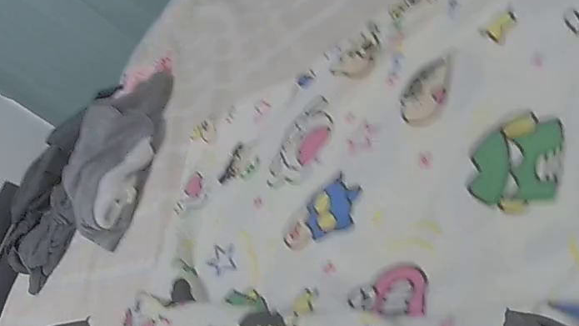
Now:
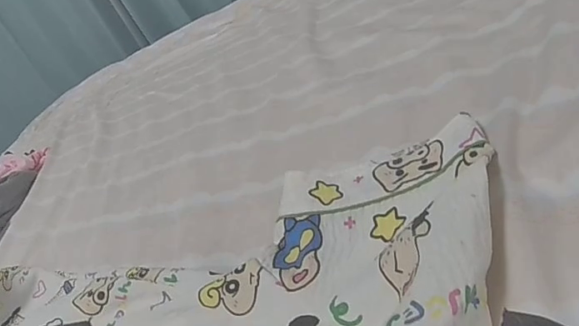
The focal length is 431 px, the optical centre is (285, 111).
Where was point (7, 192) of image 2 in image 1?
[149, 94]
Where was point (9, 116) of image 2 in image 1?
[98, 80]
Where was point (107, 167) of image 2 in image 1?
[262, 13]
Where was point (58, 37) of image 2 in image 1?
out of view
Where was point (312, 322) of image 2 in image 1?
out of view
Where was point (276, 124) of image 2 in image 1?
out of view
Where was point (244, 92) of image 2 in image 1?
out of view
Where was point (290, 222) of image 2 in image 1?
out of view
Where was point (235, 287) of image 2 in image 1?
out of view
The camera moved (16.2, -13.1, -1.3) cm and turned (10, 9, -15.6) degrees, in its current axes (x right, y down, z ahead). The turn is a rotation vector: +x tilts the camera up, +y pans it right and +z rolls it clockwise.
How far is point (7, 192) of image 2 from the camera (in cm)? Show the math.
Same point in image 1: (149, 94)
Lens distortion: too large to triangulate
Depth by eye ≈ 69.1 cm
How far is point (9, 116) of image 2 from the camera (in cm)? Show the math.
Same point in image 1: (98, 80)
Lens distortion: too large to triangulate
Depth by eye ≈ 204.0 cm
